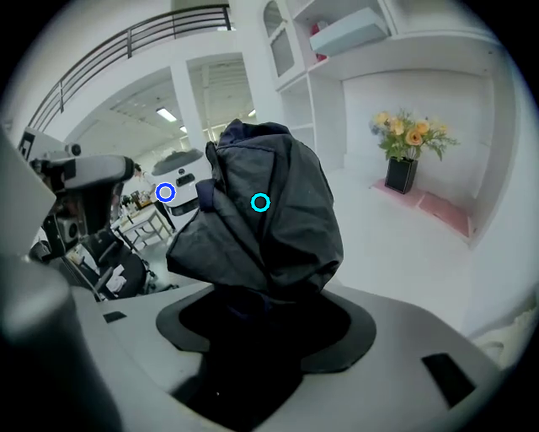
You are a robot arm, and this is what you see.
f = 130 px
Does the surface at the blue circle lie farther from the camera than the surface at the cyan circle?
Yes

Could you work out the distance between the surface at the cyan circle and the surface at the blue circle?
120.6 cm

